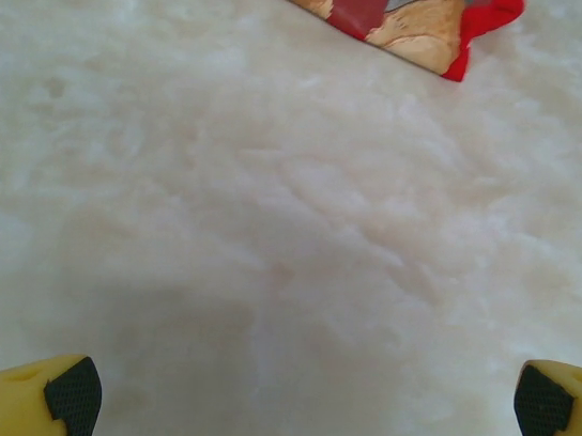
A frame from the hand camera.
**Question:** Can you tell if the point at (95,214) is more than 0.095m away from the camera? (yes/no)
**Answer:** Yes

**Question:** Depth of the point at (122,237) from the viewer?
**Answer:** 0.181m

**Question:** what is distance of the point at (251,189) to the camera
**Answer:** 0.206m

**Question:** Could you estimate how far the point at (491,305) is from the camera?
**Answer:** 0.199m

**Question:** The point at (91,12) closer than the point at (148,385)? (yes/no)
**Answer:** No

